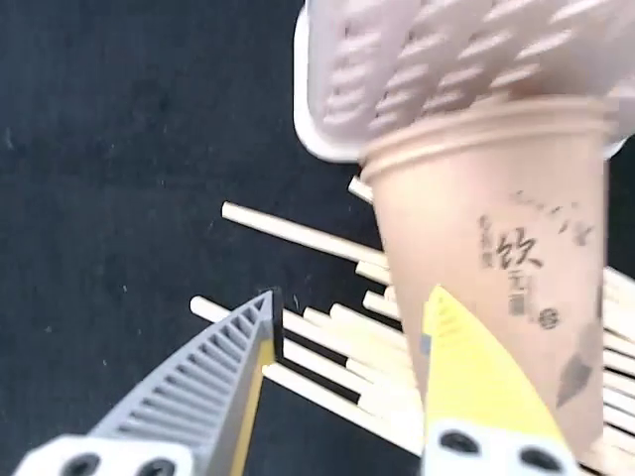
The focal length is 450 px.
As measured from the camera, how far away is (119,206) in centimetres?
18.3

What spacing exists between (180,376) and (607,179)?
190mm

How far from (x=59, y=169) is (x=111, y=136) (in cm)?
2.5

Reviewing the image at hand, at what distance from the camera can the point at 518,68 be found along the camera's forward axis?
12.6 cm

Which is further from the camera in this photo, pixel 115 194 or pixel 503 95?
pixel 115 194

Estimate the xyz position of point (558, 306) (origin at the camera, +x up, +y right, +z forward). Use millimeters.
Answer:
(-19, 63, 114)

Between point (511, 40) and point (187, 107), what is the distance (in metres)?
0.128

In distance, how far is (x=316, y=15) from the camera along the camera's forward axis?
117 millimetres

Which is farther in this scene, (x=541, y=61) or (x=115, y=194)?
(x=115, y=194)

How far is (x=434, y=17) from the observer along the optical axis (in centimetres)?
10.5

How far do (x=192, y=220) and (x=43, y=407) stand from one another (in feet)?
0.291

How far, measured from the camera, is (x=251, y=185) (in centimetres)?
18.6

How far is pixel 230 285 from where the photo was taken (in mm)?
179

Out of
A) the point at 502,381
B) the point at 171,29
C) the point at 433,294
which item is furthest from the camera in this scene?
the point at 171,29

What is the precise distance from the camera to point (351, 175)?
188mm

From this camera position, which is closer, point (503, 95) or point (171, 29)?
point (503, 95)

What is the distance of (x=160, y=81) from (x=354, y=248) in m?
0.108

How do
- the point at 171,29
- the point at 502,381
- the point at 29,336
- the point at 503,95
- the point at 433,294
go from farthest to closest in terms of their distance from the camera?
the point at 171,29, the point at 29,336, the point at 503,95, the point at 433,294, the point at 502,381

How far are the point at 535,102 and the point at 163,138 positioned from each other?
14.0 centimetres

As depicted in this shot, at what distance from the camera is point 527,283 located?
11.4 centimetres

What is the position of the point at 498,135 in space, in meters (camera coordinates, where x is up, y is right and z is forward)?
(0.023, 0.047, 0.110)

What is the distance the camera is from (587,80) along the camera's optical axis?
0.132 metres

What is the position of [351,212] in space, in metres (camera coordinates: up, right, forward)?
(0.008, 0.018, 0.185)
